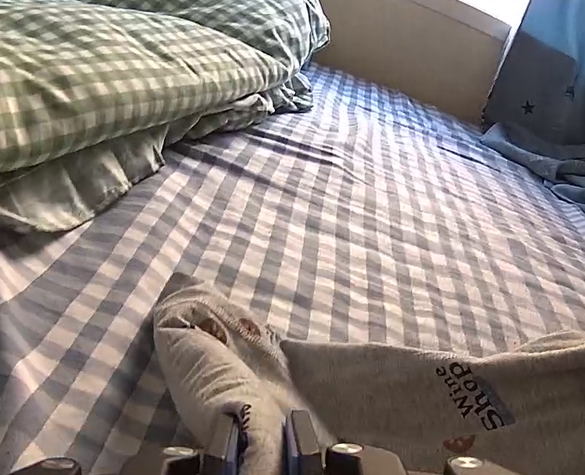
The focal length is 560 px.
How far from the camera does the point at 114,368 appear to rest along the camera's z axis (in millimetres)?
288

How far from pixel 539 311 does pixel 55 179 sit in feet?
1.60

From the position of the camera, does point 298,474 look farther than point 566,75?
No

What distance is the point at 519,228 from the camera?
0.77m

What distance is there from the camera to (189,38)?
1.935 feet

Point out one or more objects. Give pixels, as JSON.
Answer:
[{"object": "pants", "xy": [515, 408]}]

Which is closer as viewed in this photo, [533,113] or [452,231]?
[452,231]

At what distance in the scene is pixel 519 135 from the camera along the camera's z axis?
1.29 m

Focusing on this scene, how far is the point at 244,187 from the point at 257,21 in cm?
30.0

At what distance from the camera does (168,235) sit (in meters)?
0.42

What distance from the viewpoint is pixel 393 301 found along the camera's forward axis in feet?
1.52

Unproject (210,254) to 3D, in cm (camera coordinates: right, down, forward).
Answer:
(-6.4, 1.3, 43.2)

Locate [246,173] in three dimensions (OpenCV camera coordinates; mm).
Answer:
(-49, -69, 587)

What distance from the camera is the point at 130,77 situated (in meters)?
0.45

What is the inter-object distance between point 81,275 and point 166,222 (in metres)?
0.10

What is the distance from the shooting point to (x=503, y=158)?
1140 mm

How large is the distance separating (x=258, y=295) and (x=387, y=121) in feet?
2.33

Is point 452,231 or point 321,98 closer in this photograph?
point 452,231
